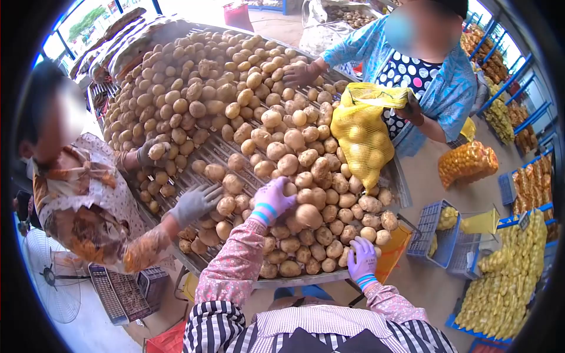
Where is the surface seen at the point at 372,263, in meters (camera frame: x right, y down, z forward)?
(0.255, 0.266, 0.473)

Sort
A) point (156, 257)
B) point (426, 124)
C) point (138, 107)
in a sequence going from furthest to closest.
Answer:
1. point (138, 107)
2. point (426, 124)
3. point (156, 257)

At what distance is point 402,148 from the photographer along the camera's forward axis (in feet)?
2.069

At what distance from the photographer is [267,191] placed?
1.513ft

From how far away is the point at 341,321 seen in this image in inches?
9.05

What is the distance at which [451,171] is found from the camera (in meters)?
1.240

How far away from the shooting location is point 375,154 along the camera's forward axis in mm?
520

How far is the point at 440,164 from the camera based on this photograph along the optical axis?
1357 millimetres

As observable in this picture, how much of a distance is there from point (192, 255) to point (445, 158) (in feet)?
6.725

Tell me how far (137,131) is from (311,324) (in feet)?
2.701

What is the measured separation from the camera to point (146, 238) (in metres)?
0.352

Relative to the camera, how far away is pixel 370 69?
567 millimetres

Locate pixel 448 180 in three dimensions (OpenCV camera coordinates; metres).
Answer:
(1.647, 0.033, 1.331)

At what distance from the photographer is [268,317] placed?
0.263 m

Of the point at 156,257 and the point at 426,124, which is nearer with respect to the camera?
the point at 156,257

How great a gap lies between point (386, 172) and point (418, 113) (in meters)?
0.313

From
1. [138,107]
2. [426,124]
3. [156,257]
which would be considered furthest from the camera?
[138,107]

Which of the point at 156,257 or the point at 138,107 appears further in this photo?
the point at 138,107

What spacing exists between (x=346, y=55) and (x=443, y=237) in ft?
5.420

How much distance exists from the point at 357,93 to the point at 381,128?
0.143m

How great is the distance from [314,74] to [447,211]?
151.9cm

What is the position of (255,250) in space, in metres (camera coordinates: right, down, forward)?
(-0.078, 0.166, 0.389)

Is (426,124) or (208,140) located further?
(208,140)
